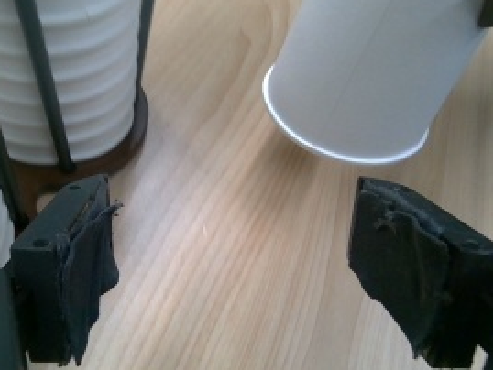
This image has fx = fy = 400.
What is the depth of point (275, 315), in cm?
19.7
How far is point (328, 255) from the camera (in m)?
0.22
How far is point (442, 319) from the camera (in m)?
0.07
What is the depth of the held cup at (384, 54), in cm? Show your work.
Actual size ≈ 7.5 cm
Edges: (297, 13), (451, 86)
Size in pixels = √((451 − 297)² + (86 − 13)²) = 170 px
Depth = focal length × actual size / size in pixels = 400 × 7.5 / 170 = 17.6 cm
